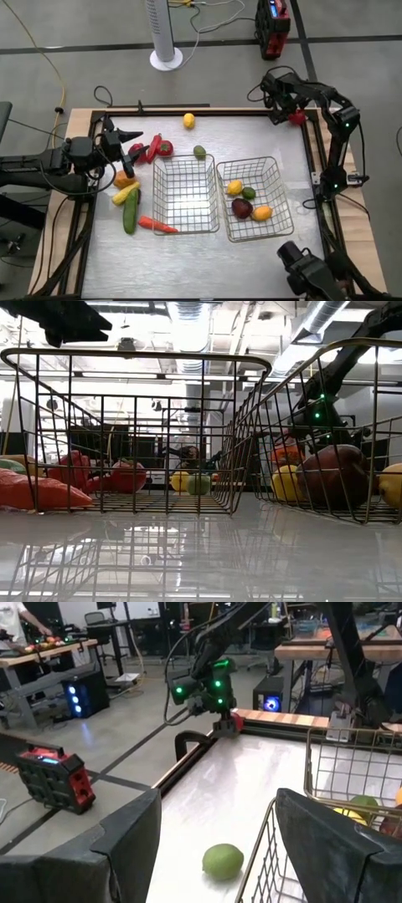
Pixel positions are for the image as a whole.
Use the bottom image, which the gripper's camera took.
Getting the TCP in line with the lime at [222, 861] takes 3.0 centimetres to the right and 21.6 centimetres down.
The estimated depth of the lime at [222, 861] from the camera is 38.1 centimetres.
